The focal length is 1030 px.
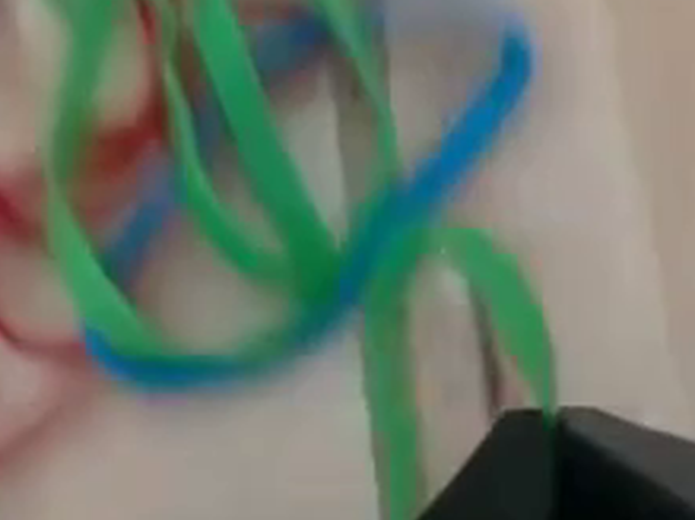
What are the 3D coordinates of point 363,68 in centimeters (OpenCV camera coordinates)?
(0.3, -2.9, 15.7)

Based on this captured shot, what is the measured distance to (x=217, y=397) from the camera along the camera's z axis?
0.477ft

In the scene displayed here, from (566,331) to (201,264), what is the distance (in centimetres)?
5.3

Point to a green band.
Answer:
[509, 302]

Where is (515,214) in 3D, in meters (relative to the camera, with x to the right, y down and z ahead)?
(0.025, -0.007, 0.150)

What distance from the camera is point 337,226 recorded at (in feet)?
0.493

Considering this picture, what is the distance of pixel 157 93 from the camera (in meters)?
0.155

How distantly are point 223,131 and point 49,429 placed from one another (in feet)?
0.159

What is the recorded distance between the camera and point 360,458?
14.2 centimetres

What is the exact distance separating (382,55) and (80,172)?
48mm

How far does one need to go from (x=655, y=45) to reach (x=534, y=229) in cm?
3.6

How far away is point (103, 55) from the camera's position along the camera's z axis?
158 mm

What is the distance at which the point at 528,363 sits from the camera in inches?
5.69

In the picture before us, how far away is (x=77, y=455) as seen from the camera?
14.4 centimetres

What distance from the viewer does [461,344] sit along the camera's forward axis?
0.478ft
